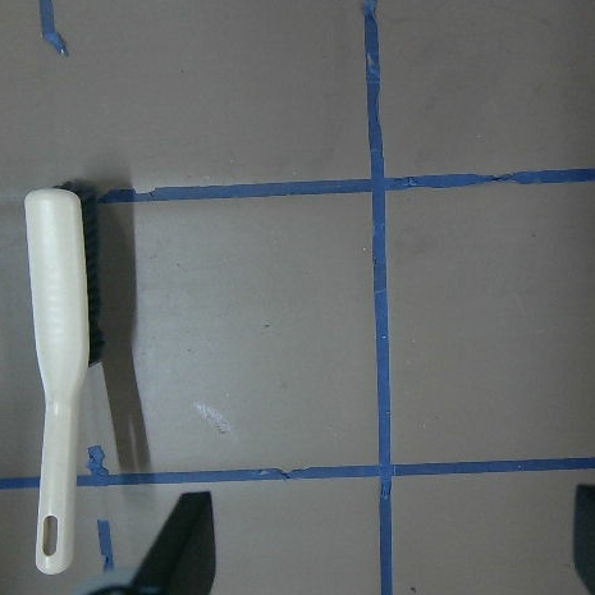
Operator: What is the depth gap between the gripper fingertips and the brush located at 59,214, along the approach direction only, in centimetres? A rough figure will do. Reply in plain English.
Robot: The axial distance from the jaws to the brush located at 59,214 is 27 cm.
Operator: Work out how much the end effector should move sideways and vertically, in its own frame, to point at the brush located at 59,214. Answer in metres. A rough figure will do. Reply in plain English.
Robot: To center the brush located at 59,214 on the tool axis, the gripper moves 0.21 m left and 0.08 m up.
